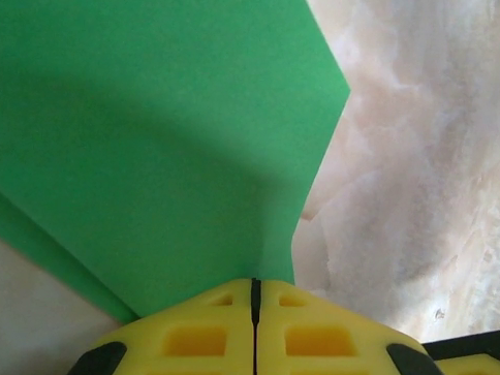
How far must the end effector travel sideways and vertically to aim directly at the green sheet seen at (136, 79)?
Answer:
left 1.9 cm, up 5.4 cm
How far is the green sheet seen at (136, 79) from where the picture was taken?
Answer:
approximately 6.4 cm
